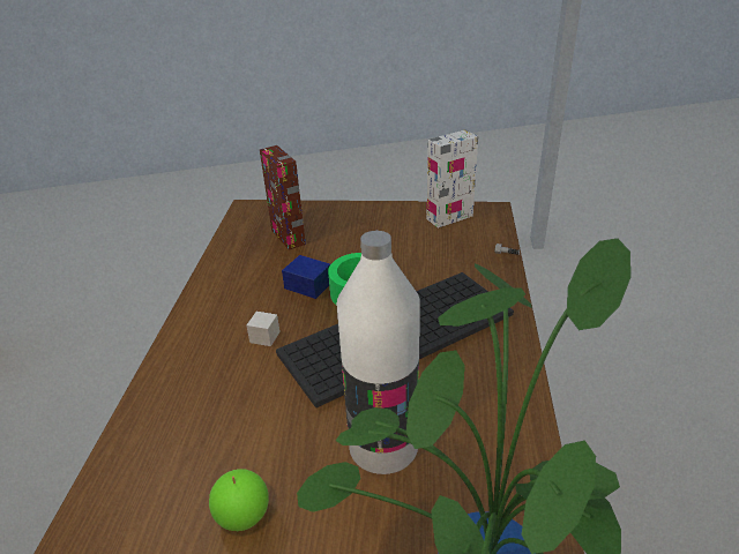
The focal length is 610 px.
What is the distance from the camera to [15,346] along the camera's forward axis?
201.1cm

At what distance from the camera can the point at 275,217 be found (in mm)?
1172

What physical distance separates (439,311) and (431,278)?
112 millimetres

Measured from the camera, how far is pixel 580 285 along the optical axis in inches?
16.40

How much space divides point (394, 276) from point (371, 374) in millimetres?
113

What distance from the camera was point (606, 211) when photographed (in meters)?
2.587

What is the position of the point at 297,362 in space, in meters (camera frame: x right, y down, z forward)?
(-0.105, 0.125, 0.881)

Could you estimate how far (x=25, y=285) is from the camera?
7.545 feet

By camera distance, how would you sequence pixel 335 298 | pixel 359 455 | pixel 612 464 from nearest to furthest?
pixel 359 455, pixel 335 298, pixel 612 464

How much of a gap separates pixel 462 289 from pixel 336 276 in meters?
0.211

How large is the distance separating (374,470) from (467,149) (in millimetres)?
650

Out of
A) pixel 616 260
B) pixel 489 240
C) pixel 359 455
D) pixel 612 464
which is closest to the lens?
pixel 616 260

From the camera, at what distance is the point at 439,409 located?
461 mm

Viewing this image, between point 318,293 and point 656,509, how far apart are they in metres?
1.015

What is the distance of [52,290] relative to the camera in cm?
226.8

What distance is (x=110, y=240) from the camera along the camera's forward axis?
2548 millimetres

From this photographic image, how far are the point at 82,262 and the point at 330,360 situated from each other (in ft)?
6.200

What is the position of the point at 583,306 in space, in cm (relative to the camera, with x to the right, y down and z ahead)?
(14.4, 2.0, 40.7)

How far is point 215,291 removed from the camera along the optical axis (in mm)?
1062

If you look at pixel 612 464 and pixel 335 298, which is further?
pixel 612 464

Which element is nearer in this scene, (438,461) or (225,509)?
(225,509)

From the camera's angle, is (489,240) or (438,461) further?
(489,240)

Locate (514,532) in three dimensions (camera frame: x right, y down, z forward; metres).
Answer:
(0.138, 0.244, 0.579)
